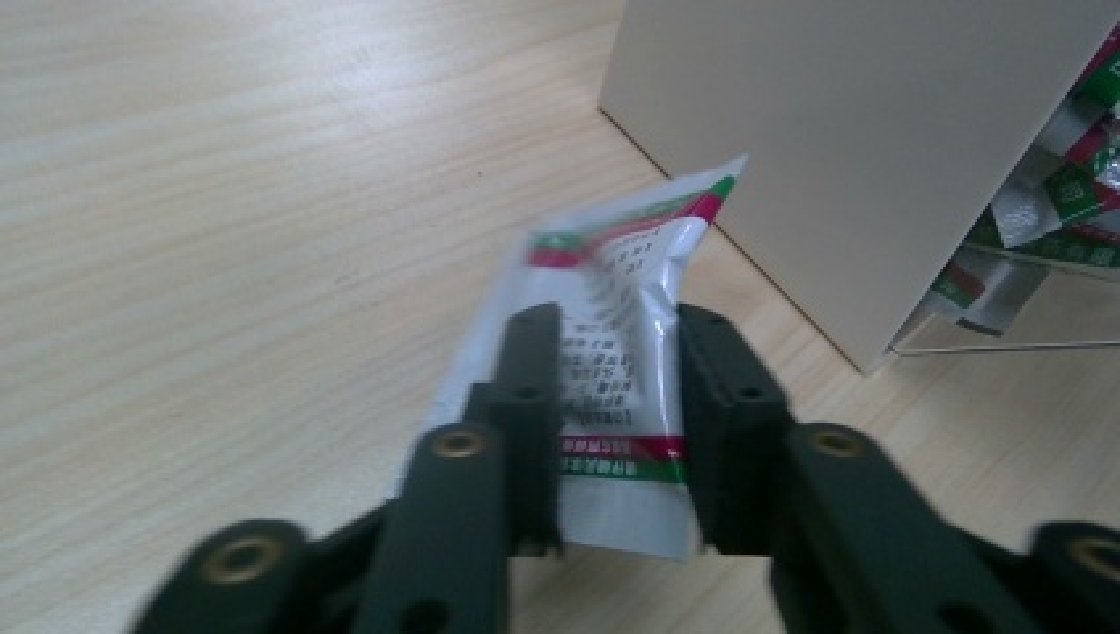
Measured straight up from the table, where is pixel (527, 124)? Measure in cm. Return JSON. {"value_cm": 0.0}
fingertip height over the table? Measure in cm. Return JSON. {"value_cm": 3.2}
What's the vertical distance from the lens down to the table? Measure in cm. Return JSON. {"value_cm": 12.7}
